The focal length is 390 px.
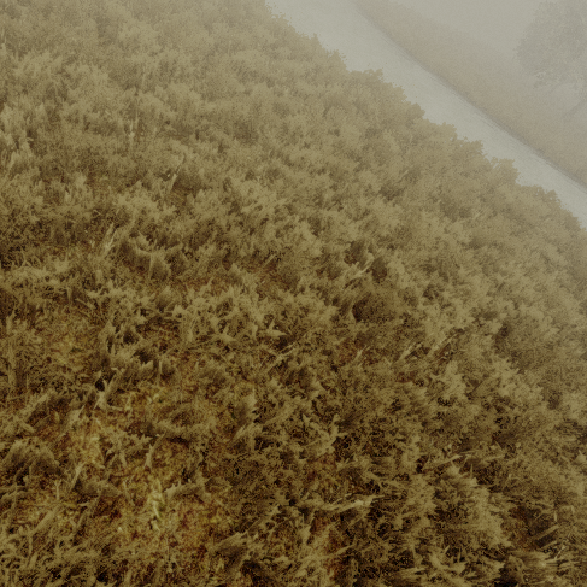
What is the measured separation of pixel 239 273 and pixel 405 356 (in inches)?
87.0

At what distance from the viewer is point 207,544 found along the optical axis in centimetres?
276

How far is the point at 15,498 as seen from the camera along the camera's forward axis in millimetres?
2196

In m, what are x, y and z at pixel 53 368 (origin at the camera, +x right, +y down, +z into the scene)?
(-1.63, 0.50, 2.52)

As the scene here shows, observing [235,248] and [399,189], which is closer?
[235,248]

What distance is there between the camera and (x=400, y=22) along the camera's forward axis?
21.6 metres

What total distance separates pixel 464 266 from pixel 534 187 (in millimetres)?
6430

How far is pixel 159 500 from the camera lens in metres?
2.75

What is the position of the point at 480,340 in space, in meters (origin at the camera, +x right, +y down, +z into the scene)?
(2.45, 0.59, 5.48)

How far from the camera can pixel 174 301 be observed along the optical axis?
3.43m

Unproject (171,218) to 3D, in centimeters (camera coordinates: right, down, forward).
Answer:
(-136, -83, 410)

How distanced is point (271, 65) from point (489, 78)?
21180 millimetres

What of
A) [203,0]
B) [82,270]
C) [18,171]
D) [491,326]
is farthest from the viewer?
[203,0]

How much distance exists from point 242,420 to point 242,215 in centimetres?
259

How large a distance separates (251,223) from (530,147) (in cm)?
1754

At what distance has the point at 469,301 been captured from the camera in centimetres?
552

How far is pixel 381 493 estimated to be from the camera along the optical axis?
11.2 feet

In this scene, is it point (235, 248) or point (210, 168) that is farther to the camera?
point (210, 168)

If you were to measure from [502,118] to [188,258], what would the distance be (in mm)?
19378

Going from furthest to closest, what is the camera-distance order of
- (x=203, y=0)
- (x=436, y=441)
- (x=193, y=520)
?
(x=203, y=0) > (x=436, y=441) > (x=193, y=520)

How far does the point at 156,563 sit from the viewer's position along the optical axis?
2.53m

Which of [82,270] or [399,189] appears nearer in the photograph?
[82,270]

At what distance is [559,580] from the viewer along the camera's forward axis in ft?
11.5
